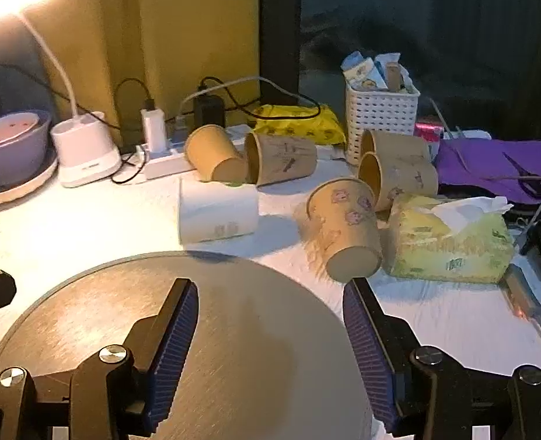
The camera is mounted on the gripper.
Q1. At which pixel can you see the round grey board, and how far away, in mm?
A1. (229, 370), 257 mm

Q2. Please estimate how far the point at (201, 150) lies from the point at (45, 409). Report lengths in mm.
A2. 424

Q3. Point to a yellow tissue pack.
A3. (450, 242)

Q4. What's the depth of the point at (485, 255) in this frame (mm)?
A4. 291

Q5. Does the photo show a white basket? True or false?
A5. True

